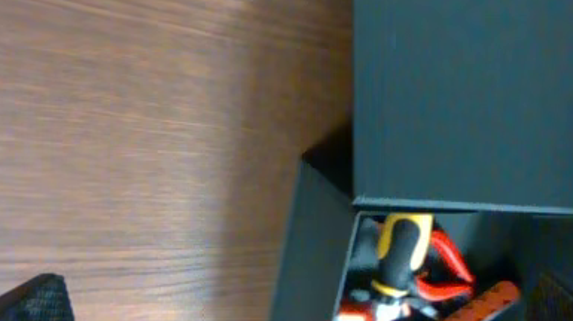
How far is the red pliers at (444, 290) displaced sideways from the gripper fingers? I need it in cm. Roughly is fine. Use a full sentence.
The side-to-side move that centers the gripper on the red pliers at (444, 290) is 10 cm to the right.
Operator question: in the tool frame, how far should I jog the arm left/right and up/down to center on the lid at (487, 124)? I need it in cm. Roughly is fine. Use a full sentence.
Aligning the claw with the lid at (487, 124) in the gripper frame takes 11 cm to the right and 5 cm down.
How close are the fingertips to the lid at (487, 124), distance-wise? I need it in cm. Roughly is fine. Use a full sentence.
Measured at the fingertips, my distance to the lid at (487, 124) is 22 cm.
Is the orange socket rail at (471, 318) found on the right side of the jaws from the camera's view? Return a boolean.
true
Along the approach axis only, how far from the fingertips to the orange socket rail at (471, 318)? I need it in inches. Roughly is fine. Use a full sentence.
The along-axis distance from the fingertips to the orange socket rail at (471, 318) works out to 8 in.
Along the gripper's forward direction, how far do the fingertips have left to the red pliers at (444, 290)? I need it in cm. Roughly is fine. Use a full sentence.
Counting only the direction the gripper points, the red pliers at (444, 290) is ahead of the jaw tips by 19 cm.
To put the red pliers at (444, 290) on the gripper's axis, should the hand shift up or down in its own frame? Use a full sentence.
In the gripper's own frame, pointing straight at the red pliers at (444, 290) requires the gripper to move down.
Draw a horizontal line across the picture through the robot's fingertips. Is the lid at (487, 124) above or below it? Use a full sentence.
The lid at (487, 124) appears above the robot's fingertips in the picture.
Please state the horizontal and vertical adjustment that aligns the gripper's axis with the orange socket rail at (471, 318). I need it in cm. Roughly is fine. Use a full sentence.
The in-plane displacement from the gripper axis to the orange socket rail at (471, 318) amounts to 13 cm to the right and 22 cm down.
